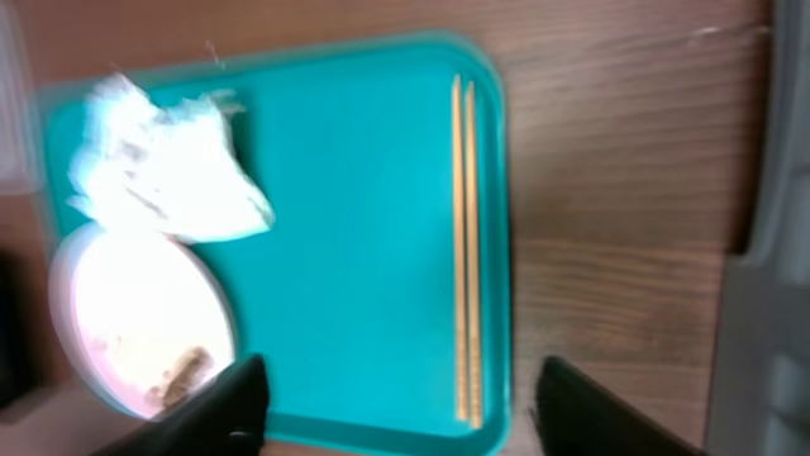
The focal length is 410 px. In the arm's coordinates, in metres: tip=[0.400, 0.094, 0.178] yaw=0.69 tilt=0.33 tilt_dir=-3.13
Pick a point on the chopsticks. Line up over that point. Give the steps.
Chopsticks: at (467, 241)
Spot straight below the gripper: (476, 218)
Offset right in the picture: about -0.005 m
Offset up in the picture: about -0.017 m
Picture right, in the arm's axes = (cos(yaw), sin(yaw)) = (cos(0.69), sin(0.69)) = (0.771, 0.637)
Picture up, in the arm's axes = (-sin(yaw), cos(yaw)) = (-0.637, 0.771)
Move = offset right * picture right + offset up * picture up = -0.005 * (0.771, 0.637) + (-0.017) * (-0.637, 0.771) = (0.007, -0.016) m
Goal = tip + move = (0.400, 0.094) + (0.007, -0.016) = (0.407, 0.078) m
Distance to move = sqrt(0.007^2 + (-0.016)^2) = 0.017 m
Lined up before the move (within 0.02 m)? 0.017 < 0.02, so yes
